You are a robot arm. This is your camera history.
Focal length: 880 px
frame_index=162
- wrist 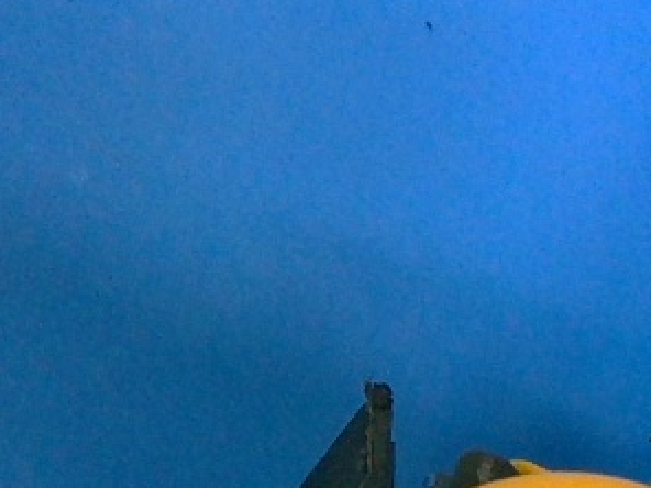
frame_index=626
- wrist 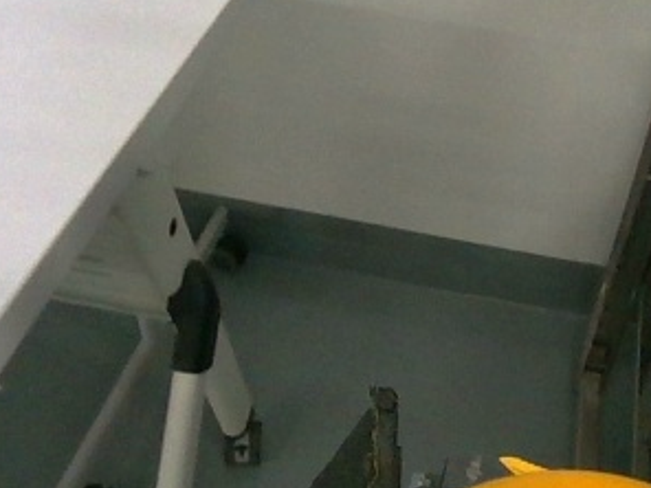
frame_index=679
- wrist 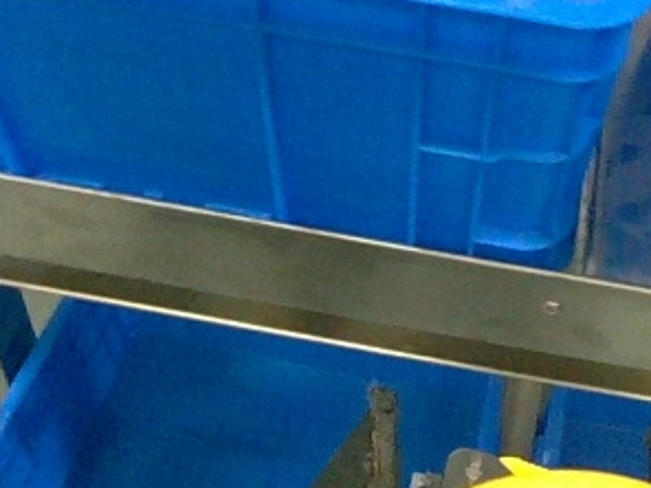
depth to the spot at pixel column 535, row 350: 18 inches
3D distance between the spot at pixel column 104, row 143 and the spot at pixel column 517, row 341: 9 inches
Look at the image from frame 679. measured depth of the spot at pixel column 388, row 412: 4 inches
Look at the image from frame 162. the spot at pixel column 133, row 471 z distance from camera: 5 inches
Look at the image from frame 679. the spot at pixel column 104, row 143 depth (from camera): 17 inches
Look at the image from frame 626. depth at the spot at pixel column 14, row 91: 23 inches
